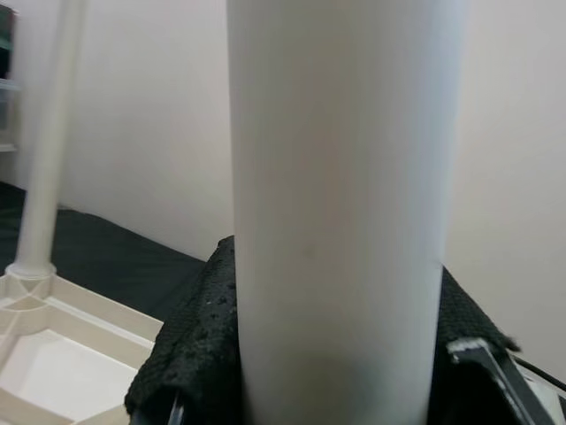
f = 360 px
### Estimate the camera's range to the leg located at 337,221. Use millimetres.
Roughly 56 millimetres.

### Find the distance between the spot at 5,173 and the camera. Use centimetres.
Approximately 80.8 centimetres.

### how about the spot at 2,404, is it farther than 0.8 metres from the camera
No.

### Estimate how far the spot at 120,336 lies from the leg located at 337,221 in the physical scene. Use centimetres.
Best guess: 47.9 centimetres.

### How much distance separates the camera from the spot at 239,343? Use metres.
Maybe 0.061 metres.

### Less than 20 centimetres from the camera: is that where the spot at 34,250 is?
No.

